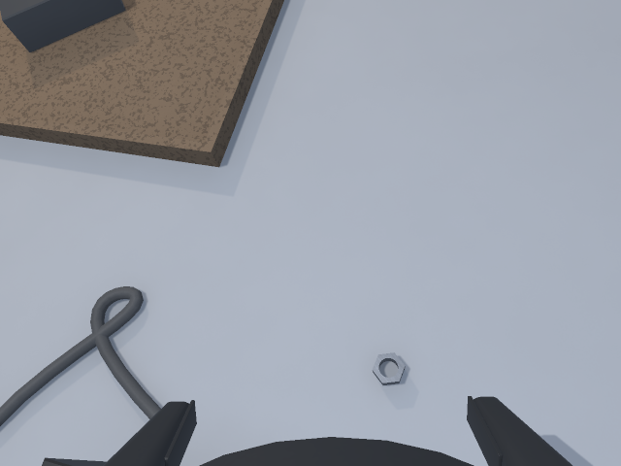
The camera depth at the block at (53, 18) is 35.4 cm.
Of the surface at (580, 458) and the tray at (141, 79), the one farther from the camera is the tray at (141, 79).
The distance from the camera to the nut at (388, 358) is 23.0 cm.
Comparing the surface at (457, 60) and the surface at (410, 293), the more distant object is the surface at (457, 60).
A straight line from the nut at (388, 358) to the block at (53, 18) would be 32.5 cm long.
The photo places the surface at (123, 72) at a depth of 34.3 cm.
Straight-line distance, the tray at (141, 79) to the surface at (7, 449): 23.0 cm.
